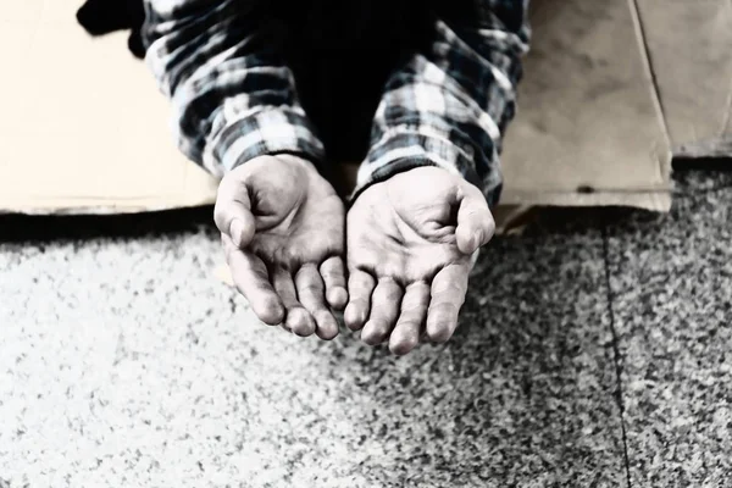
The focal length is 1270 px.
How long is the shirt cuff located at (419, 156), as best you can tell?
1: 5 inches
2: 3 inches
3: 1 inch
Answer: 1
